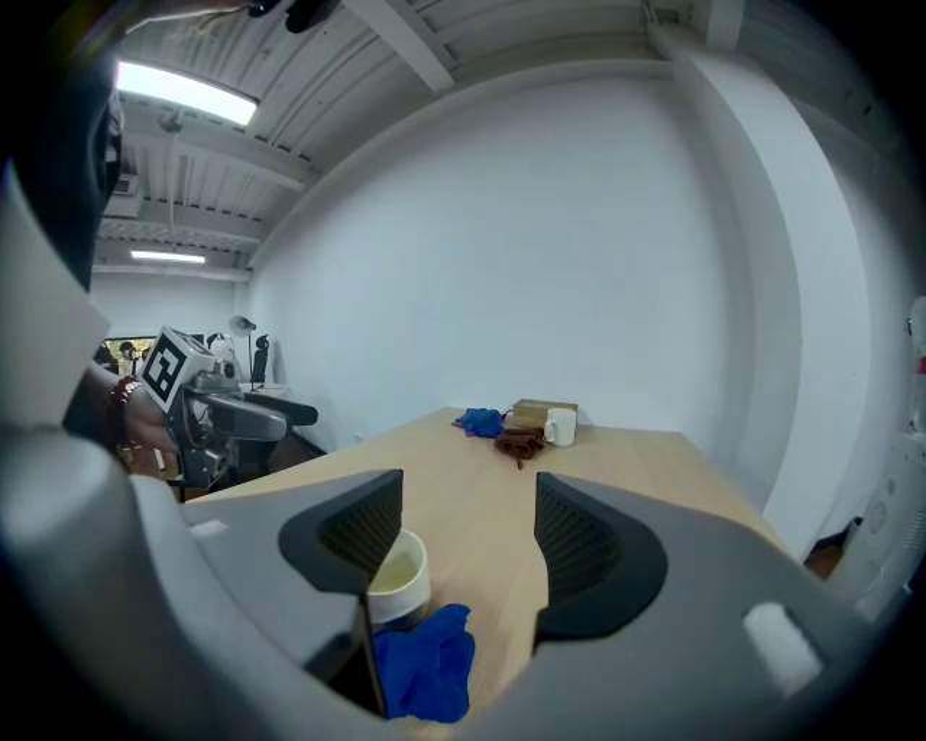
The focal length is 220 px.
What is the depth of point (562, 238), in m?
0.768
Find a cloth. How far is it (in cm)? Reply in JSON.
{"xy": [483, 423], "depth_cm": 73.0}
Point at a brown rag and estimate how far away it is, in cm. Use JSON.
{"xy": [518, 443], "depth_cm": 55.8}
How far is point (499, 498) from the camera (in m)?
0.393
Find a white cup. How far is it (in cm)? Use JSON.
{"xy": [560, 420], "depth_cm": 61.4}
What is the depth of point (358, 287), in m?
1.355
